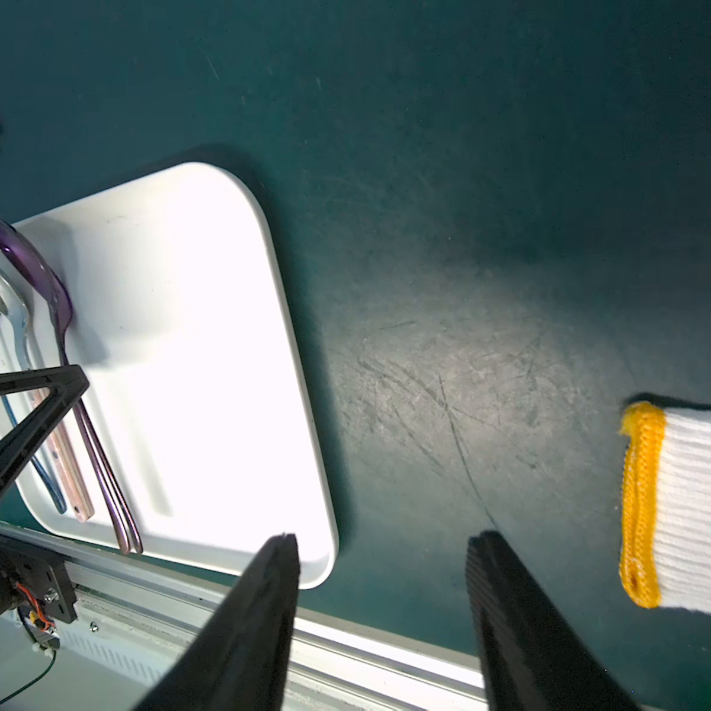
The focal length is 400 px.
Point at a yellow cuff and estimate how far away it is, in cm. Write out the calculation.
Position in the image: (641, 423)
Edge pixels: (638, 604), (643, 402)
Apparent size = √((643 - 638)² + (604 - 402)²) = 202 px
Physical size ≈ 7.7 cm
Depth = focal length × physical size / apparent size = 400 × 7.7 / 202 = 15.2 cm
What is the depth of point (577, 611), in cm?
18.2
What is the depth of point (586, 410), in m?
0.158
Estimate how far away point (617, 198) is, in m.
0.137
